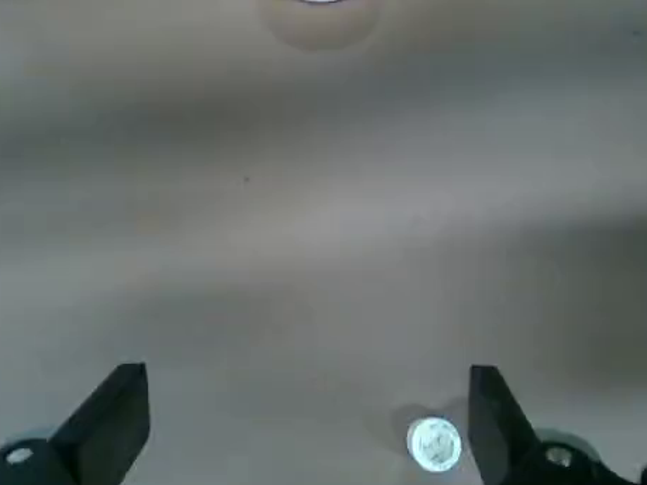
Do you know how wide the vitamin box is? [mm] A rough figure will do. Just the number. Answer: 37
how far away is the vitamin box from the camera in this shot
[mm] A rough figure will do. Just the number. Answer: 369
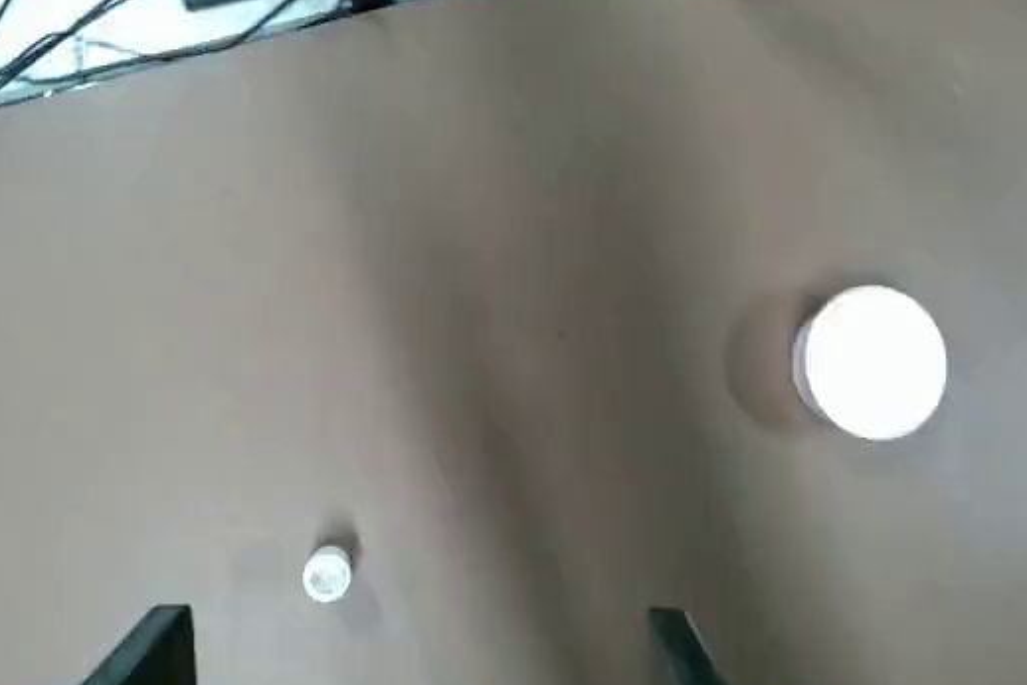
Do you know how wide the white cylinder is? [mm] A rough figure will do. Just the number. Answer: 122
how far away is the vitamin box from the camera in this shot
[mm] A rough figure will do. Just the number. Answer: 549
